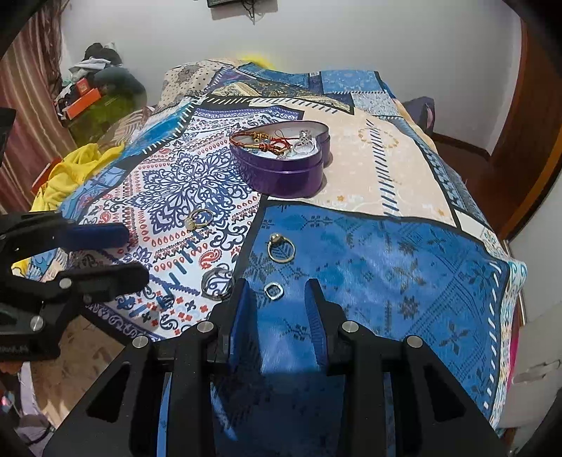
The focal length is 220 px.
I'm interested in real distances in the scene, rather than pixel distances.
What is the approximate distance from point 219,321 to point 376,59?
5.160 ft

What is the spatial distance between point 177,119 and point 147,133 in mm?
53

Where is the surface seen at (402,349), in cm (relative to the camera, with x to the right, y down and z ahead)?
(4.9, 4.5, 6.3)

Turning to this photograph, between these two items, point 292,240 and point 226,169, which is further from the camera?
point 226,169

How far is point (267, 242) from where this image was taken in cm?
15.1

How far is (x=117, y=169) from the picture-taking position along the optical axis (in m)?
0.203

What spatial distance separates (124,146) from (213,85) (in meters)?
0.365

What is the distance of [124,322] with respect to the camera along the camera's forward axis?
0.352 feet

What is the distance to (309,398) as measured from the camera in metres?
0.083

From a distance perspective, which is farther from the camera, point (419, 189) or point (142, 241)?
point (419, 189)

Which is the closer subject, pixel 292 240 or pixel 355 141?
pixel 292 240

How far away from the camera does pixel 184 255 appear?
0.492 feet

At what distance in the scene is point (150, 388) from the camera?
50mm

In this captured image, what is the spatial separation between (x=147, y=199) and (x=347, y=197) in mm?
184

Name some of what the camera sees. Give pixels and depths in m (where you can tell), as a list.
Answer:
- patchwork-print bedspread (386, 264): 0.117 m
- small silver square ring (273, 291)
- purple heart-shaped tin (286, 176): 0.161 m

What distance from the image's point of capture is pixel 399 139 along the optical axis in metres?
0.236

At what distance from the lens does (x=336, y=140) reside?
0.236m

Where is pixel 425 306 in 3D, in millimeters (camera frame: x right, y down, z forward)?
(86, 42, 96)
